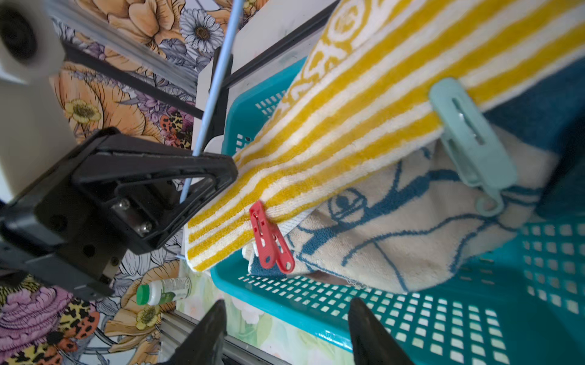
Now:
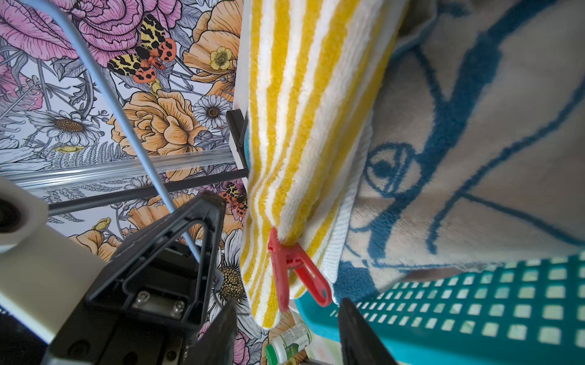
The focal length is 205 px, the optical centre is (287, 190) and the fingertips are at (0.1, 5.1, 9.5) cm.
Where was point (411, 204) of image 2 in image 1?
[345, 232]
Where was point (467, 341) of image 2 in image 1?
[331, 319]
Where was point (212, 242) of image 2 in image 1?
[207, 194]
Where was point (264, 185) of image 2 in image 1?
[275, 169]
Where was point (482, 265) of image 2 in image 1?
[359, 284]
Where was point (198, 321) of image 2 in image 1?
[155, 246]
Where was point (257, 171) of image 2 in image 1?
[267, 151]
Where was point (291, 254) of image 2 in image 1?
[272, 229]
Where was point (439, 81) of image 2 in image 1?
[400, 178]
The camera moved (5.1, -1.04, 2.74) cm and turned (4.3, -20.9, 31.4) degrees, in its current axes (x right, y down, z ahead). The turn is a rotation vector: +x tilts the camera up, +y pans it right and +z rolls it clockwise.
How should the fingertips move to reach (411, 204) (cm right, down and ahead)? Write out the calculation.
Same point in image 1: (345, 232)
Lens distortion: small
With the camera's turn undone = (345, 232) rotated by (-4.3, 20.9, -31.4) degrees = (460, 190)
Parallax in x = 460 - 411 = 49 px
Pixels from centre = 460 - 287 = 173 px
Depth = (focal length * move right - pixels from centre * move ahead) / parallax = (205 * 5.1 - 173 * 2.74) / 49 = (1045.5 - 474.02) / 49 = 571.48 / 49 = 11.7 cm
Right of the camera = (x - centre x) * depth / focal length = (411 - 287) * 11.7 / 205 = 7.1 cm
Down from the camera = (y - centre y) * depth / focal length = (204 - 190) * 11.7 / 205 = 0.8 cm
Offset = (right, down, depth) - fingertips = (7.1, 0.8, 11.7) - (0.1, 5.1, 9.5) = (7.0, -4.3, 2.2) cm
Would closing now pinch that exact spot? no
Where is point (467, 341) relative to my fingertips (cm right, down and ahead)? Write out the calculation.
Same point in image 1: (331, 319)
Lens distortion: small, but non-square pixels can throw off triangulation
Estimated depth ≈ 10.4 cm
Right of the camera ≈ 9.2 cm
Down from the camera ≈ 7.2 cm
Offset = (right, down, depth) - fingertips = (9.2, 7.2, 10.4) - (0.1, 5.1, 9.5) = (9.1, 2.1, 0.9) cm
Would closing now pinch that exact spot? no
